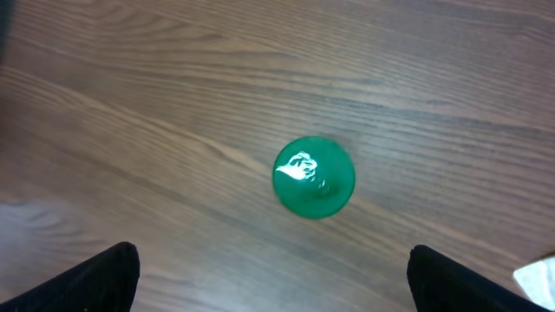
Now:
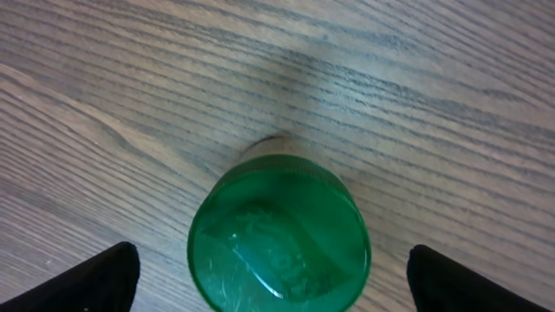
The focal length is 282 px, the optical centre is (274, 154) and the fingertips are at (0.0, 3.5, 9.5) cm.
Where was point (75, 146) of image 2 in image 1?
[193, 160]
